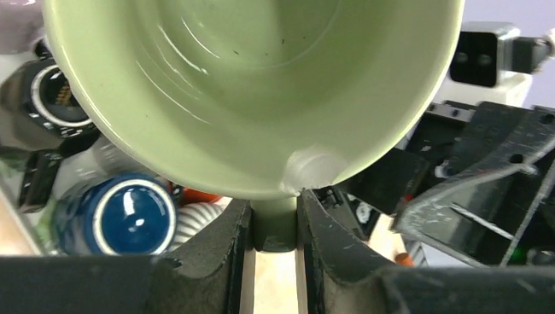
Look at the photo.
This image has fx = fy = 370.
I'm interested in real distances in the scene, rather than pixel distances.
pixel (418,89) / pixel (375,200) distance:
18.9 centimeters
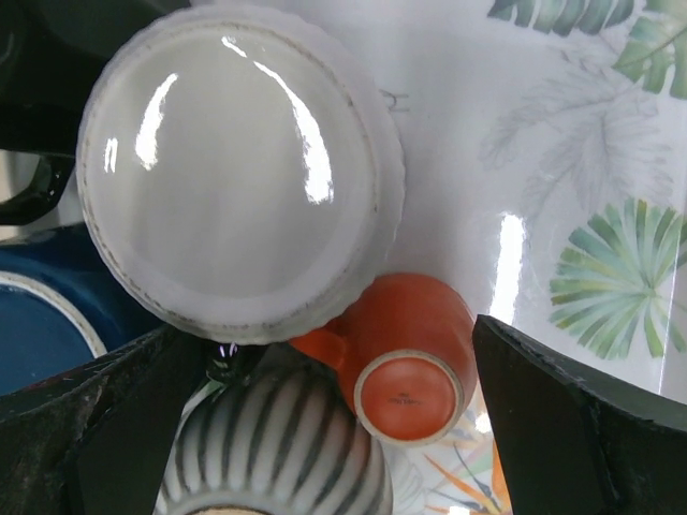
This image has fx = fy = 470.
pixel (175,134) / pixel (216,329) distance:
4.9 centimeters
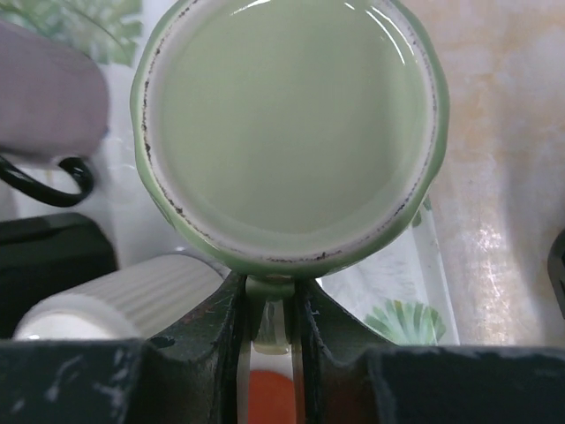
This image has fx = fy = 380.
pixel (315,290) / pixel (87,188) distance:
20.6 centimeters
